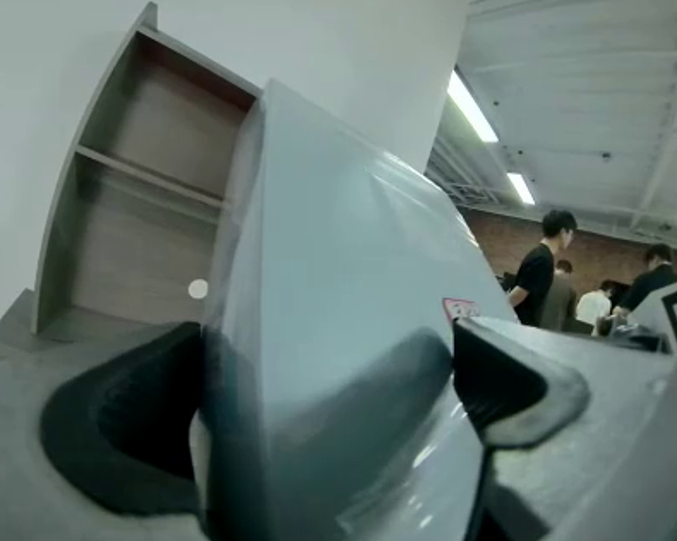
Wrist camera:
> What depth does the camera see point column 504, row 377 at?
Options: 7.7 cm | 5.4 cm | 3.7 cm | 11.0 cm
7.7 cm
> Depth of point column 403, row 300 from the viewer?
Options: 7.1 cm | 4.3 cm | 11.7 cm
11.7 cm
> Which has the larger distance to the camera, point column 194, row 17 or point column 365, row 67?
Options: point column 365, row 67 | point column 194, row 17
point column 365, row 67
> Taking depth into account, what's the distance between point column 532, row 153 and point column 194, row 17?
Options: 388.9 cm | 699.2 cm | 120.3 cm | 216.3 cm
388.9 cm
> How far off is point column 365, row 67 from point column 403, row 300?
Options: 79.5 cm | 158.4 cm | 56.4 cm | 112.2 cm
79.5 cm
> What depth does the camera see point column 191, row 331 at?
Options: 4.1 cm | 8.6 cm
8.6 cm
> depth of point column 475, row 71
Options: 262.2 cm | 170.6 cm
170.6 cm
